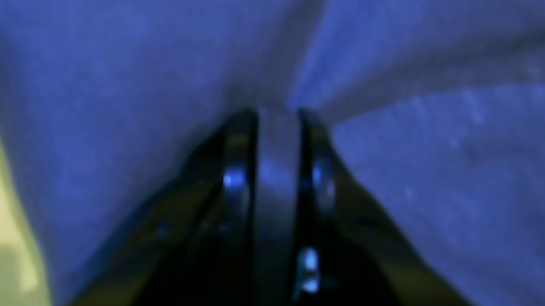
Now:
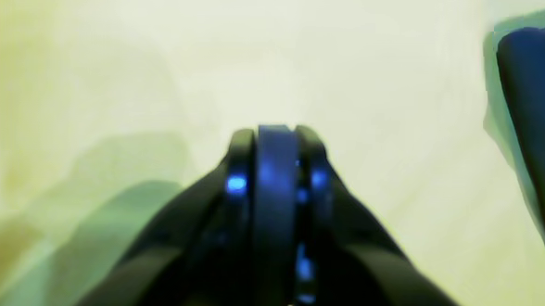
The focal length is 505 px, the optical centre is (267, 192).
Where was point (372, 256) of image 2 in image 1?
on the gripper
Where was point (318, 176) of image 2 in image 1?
on the gripper
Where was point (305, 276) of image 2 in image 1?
on the gripper
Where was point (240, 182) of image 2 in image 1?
moved
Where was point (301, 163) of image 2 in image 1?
on the gripper
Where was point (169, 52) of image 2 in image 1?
out of view
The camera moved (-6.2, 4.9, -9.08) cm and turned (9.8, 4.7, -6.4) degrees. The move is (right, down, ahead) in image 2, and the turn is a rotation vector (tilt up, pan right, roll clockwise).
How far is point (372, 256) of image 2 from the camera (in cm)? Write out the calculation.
In image 1: it moves with the camera, so can't triangulate
Estimated depth: about 8.2 cm
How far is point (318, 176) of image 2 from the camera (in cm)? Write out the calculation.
In image 1: it moves with the camera, so can't triangulate
Estimated depth: about 10.0 cm
